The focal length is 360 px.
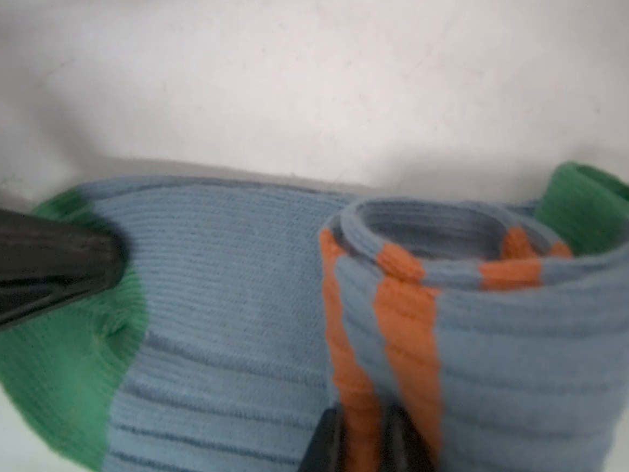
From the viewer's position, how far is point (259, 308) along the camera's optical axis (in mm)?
107

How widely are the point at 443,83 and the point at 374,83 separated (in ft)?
0.060

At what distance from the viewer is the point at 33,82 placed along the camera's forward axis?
0.384 feet

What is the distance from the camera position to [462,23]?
0.087 m

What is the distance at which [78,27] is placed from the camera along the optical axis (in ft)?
0.365

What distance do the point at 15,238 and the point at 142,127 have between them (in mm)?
39

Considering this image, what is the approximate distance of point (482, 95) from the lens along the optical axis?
8.8 cm

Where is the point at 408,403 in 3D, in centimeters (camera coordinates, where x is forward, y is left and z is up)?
(7.5, -2.0, -3.2)

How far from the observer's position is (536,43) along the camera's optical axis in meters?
0.084

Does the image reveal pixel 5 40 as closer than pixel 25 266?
No

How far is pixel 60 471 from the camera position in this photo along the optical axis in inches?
5.40

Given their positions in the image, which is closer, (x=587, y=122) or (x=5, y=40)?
(x=587, y=122)

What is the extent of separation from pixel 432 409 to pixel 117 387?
9.6 cm

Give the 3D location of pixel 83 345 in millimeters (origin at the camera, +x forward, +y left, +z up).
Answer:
(122, 68, -31)

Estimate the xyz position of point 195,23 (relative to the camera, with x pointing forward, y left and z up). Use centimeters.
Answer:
(10.3, 3.2, 5.5)

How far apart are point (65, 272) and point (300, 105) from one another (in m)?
0.071

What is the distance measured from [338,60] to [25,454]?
0.158 m

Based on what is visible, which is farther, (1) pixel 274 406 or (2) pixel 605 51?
(1) pixel 274 406

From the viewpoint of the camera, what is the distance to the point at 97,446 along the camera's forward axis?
0.125 meters

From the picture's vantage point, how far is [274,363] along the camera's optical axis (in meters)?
0.109

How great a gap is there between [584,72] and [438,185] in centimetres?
4.5
